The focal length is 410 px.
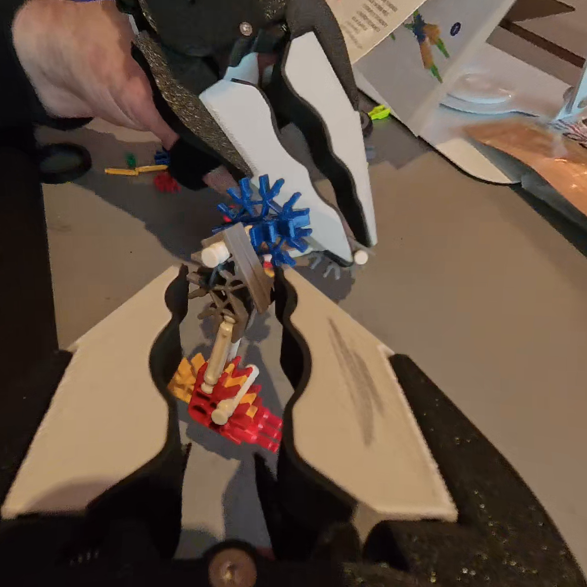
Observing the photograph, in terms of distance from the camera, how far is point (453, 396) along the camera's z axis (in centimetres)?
20.6

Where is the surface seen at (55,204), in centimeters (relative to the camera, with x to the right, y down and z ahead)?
(-17.0, -6.2, 26.9)

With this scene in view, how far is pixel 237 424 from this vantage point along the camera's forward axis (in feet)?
0.483

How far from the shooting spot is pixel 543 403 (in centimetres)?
20.8

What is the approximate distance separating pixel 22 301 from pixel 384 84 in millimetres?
286

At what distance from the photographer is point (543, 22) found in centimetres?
52.1

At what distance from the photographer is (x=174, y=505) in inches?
6.19

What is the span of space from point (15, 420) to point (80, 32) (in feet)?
0.684

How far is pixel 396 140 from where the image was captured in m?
0.349

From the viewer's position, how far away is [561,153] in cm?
31.3

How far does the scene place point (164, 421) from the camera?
2.86 inches

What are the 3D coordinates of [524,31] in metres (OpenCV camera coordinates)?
(0.243, -0.282, 0.503)

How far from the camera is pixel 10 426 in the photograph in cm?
6.7

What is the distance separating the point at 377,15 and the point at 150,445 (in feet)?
0.824

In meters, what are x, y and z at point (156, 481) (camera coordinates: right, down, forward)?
(-0.024, 0.032, 0.065)
